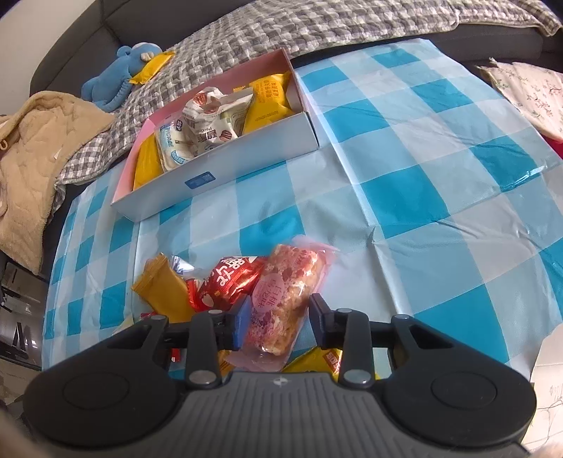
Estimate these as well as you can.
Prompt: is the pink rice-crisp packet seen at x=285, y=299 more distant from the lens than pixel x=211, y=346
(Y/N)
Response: Y

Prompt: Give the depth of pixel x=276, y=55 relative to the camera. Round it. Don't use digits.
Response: thirty-one centimetres

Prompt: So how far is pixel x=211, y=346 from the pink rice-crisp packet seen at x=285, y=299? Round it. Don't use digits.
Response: six centimetres

